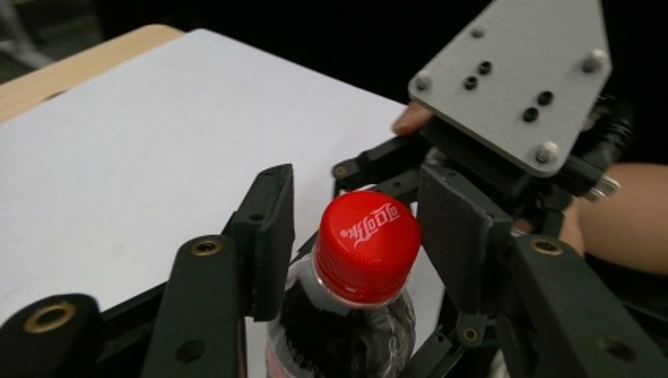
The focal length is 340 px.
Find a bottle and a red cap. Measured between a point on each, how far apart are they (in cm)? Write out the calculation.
Bottle: at (342, 328), depth ≈ 9.8 cm
Red cap: at (367, 244), depth ≈ 8.9 cm
Difference across the image ≈ 2.6 cm
Depth difference = 9.8 − 8.9 = 0.9 cm
Straight-line distance = √(difference across the image² + depth difference²) = √(2.6² + 0.9²) = 2.8 cm
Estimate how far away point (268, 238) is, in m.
0.079
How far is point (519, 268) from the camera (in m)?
0.070
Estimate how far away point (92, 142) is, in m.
0.367
